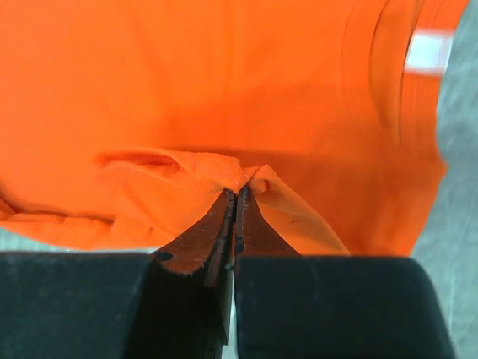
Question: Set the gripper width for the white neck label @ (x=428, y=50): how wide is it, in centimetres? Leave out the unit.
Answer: 2.7

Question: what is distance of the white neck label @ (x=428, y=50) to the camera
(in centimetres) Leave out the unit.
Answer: 23.8

